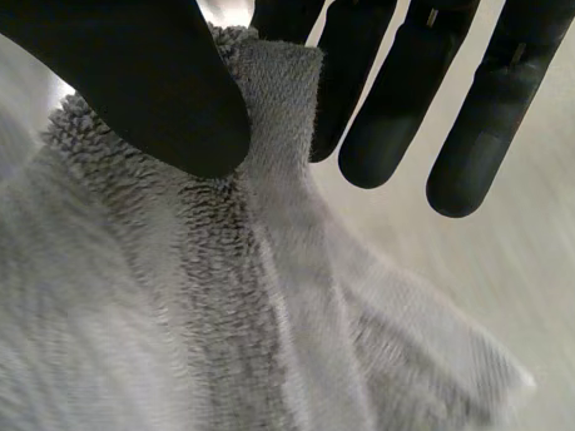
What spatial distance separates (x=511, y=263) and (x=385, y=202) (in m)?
0.176

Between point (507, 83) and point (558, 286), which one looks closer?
point (507, 83)

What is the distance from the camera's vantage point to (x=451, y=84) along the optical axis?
2.162 ft

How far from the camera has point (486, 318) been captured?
22.78 inches

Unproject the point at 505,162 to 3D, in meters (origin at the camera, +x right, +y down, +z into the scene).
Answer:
(0.274, -0.067, 0.608)

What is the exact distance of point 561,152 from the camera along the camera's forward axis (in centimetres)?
58.2

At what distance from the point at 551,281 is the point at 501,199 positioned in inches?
4.39

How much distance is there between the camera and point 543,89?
0.608m

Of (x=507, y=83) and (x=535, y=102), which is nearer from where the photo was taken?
(x=507, y=83)

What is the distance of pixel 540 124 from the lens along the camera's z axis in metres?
0.600

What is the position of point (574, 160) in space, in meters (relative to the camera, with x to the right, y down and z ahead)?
(0.343, -0.065, 0.574)

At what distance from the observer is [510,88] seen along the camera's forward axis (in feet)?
0.403

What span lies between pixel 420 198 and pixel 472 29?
0.816 ft

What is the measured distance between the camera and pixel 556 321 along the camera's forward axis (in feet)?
1.793

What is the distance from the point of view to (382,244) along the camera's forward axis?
654 mm

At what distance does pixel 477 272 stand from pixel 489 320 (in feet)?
0.188
